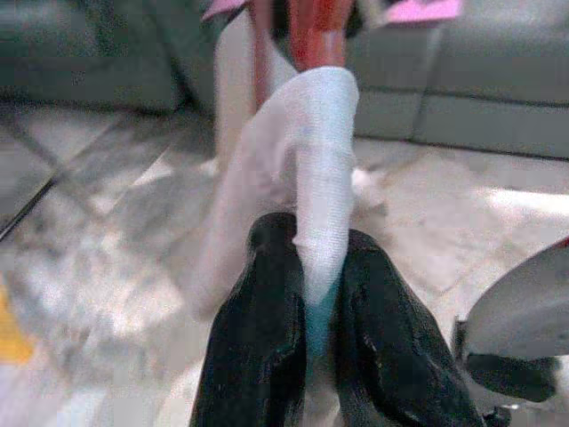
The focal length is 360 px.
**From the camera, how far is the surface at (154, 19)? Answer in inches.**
40.0 in.

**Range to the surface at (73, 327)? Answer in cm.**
84.7 cm.

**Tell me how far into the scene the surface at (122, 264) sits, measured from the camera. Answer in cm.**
93.9 cm.

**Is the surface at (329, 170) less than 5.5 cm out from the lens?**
No.

